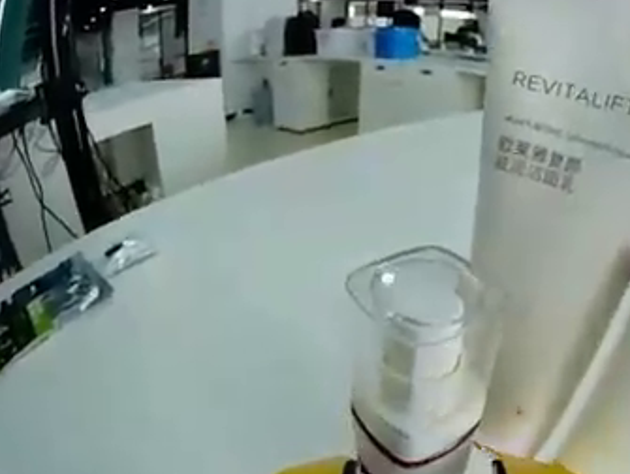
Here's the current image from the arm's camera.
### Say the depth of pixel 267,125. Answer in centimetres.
404.4 cm.

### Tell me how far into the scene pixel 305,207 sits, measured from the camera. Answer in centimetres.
Looks like 40.5 cm.

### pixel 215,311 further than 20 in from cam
No

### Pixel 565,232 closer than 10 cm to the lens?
Yes

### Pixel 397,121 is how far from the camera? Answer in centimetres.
I'd say 272.0 cm.

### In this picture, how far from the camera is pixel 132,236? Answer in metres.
It's roughly 0.393 m from the lens.

